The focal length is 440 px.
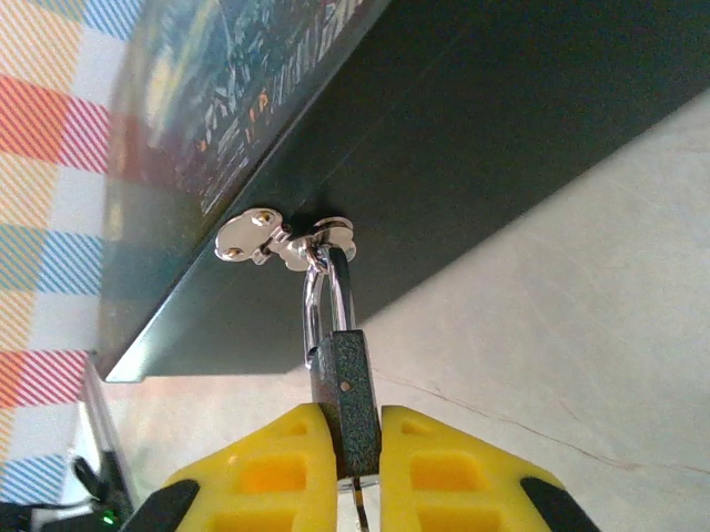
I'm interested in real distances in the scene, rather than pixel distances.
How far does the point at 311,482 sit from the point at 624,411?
0.302 feet

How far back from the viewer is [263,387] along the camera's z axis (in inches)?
9.89

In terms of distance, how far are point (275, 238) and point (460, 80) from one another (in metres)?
0.05

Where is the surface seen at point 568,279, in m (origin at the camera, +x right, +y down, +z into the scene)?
(0.064, 0.004, 0.127)

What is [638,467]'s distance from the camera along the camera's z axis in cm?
10.9

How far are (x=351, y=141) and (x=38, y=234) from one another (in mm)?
631

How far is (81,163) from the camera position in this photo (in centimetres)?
57.1

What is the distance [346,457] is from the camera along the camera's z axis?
0.08 metres

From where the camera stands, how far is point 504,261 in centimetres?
14.4

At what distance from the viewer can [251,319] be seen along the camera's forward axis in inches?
5.65

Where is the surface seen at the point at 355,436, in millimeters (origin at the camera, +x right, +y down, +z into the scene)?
(1, 30, 78)

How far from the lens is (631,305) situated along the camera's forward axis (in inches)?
4.49

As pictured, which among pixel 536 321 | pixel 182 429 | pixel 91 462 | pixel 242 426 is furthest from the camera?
pixel 91 462

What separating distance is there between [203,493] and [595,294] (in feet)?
0.36

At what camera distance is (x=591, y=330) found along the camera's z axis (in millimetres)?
121

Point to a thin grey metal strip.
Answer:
(362, 504)

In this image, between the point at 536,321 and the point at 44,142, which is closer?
the point at 536,321

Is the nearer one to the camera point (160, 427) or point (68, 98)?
point (160, 427)

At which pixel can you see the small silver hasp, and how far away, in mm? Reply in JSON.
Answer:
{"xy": [286, 238], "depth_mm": 102}
